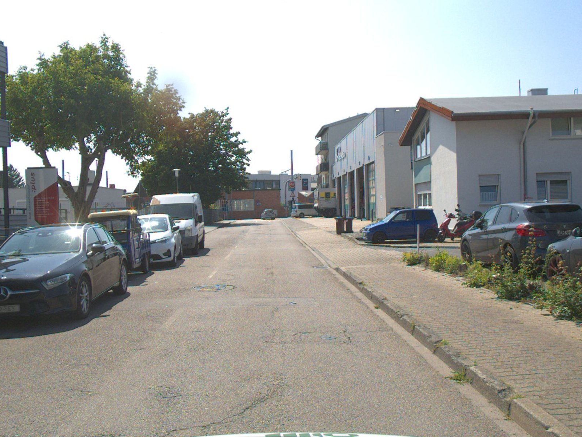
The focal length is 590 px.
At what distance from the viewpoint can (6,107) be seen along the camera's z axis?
980 inches

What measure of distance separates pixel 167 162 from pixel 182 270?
163 ft

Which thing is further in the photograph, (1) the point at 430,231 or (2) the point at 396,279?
(1) the point at 430,231

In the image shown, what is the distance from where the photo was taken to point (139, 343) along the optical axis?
6.92 m

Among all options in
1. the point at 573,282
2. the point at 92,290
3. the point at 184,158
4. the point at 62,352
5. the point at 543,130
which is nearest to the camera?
the point at 62,352

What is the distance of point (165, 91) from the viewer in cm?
2932

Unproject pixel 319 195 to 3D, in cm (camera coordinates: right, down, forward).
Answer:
(361, -288, 7580)

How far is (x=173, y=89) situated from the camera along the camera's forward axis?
29.8 metres

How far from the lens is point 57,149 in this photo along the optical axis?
3232 centimetres

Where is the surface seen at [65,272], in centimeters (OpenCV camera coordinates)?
(-331, 75, 856)

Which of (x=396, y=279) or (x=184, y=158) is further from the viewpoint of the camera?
(x=184, y=158)

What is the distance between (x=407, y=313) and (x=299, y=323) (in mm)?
1512

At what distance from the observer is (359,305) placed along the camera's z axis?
9.75 metres

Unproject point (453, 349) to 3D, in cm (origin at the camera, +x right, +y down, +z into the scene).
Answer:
(168, 130, 612)

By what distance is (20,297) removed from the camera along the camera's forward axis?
27.0 feet

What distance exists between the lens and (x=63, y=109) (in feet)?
86.7

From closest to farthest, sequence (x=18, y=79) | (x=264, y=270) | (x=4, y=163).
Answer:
1. (x=264, y=270)
2. (x=4, y=163)
3. (x=18, y=79)

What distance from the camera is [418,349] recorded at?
21.4 ft

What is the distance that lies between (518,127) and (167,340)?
2423 centimetres

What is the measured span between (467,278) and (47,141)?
22579 mm

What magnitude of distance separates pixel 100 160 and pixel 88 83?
3676mm

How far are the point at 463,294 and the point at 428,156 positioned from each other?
23490mm

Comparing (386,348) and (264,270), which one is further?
(264,270)
